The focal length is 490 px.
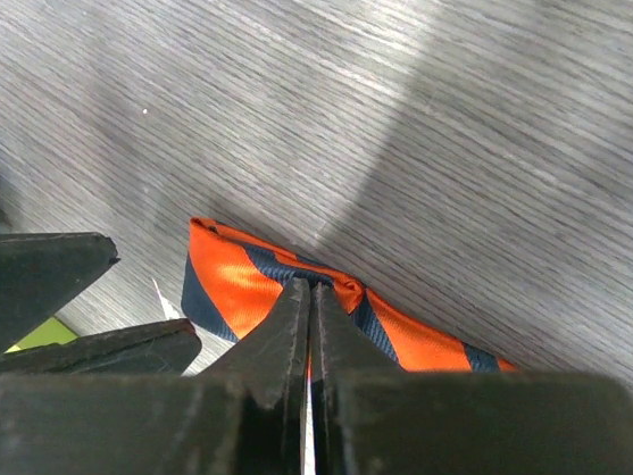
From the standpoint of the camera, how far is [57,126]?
0.193 meters

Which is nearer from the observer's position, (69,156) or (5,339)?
(5,339)

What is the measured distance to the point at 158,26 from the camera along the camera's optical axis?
14.8cm

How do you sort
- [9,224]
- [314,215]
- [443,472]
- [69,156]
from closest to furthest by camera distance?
[443,472] < [314,215] < [69,156] < [9,224]

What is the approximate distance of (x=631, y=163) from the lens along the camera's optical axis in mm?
100

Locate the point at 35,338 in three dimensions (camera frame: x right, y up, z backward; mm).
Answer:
(-142, -51, -249)

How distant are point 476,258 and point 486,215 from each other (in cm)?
1.2

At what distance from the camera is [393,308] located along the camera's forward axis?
145 millimetres

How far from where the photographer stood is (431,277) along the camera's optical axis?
5.34 inches

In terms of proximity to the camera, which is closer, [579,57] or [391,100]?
[579,57]

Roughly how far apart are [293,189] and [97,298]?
0.135 m

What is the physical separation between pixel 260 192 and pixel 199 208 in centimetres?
2.9

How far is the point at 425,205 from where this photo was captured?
128 mm

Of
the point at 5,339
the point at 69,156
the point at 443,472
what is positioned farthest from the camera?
the point at 69,156

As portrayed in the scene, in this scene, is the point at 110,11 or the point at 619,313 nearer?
the point at 619,313

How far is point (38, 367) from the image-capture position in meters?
0.114

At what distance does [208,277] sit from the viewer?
0.515ft

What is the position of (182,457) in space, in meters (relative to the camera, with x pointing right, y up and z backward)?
(-0.008, -0.014, -0.031)

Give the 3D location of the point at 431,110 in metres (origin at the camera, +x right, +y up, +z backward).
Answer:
(0.028, 0.030, -0.117)

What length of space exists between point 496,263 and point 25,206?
0.212 metres

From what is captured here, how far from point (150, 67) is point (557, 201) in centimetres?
12.6

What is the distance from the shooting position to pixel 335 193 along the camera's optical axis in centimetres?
14.0

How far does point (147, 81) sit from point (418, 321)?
114 millimetres
